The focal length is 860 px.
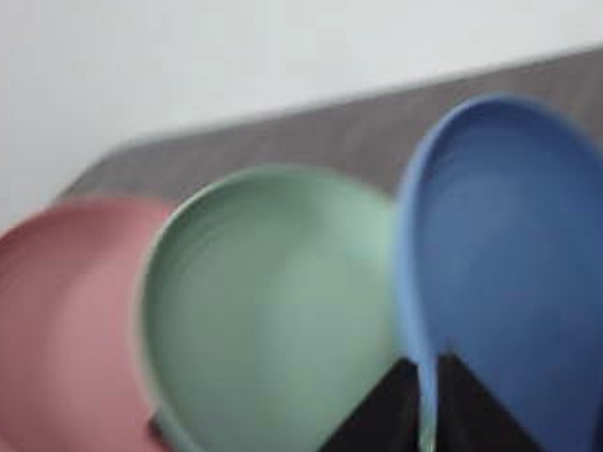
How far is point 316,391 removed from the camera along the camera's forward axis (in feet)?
1.535

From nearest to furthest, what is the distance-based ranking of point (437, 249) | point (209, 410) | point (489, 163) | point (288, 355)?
1. point (437, 249)
2. point (489, 163)
3. point (209, 410)
4. point (288, 355)

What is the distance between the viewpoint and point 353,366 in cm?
48.4

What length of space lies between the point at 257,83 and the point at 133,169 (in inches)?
8.07

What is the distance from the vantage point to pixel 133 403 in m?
0.564

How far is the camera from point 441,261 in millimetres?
303

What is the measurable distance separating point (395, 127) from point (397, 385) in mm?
735

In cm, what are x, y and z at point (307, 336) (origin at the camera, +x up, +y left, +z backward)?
(-6.1, -0.4, -48.4)

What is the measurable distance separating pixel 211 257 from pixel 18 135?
862 millimetres

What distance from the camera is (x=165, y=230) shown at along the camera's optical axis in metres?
0.448

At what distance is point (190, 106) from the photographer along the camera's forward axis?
104.1cm

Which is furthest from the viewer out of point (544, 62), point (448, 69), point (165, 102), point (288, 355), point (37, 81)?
point (37, 81)

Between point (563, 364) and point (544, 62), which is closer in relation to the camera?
point (563, 364)

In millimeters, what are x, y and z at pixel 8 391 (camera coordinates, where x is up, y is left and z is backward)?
(-95, 167, -537)

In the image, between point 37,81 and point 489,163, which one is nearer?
point 489,163

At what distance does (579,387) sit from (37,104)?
3.168 feet

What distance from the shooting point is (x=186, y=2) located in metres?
0.941

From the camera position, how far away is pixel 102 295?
1.961ft

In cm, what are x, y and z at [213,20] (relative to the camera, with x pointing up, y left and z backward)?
(22.1, 9.4, -93.9)

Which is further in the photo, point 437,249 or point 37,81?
point 37,81

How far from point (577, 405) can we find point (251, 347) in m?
0.178

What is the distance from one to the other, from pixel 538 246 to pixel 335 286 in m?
0.170

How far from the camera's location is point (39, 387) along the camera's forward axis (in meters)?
0.553
